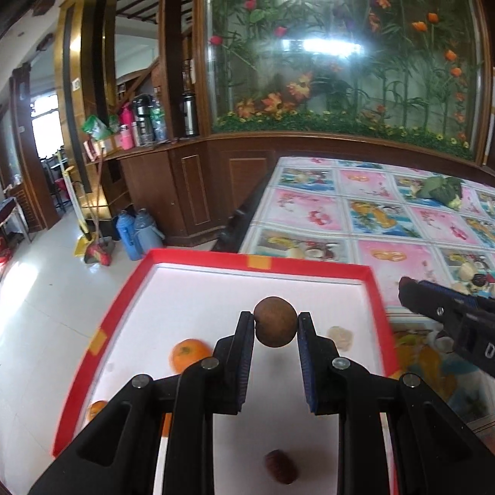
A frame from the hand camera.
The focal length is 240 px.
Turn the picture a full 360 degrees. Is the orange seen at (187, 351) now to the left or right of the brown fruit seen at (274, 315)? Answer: left
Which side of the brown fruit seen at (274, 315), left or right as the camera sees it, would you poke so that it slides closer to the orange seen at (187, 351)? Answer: right
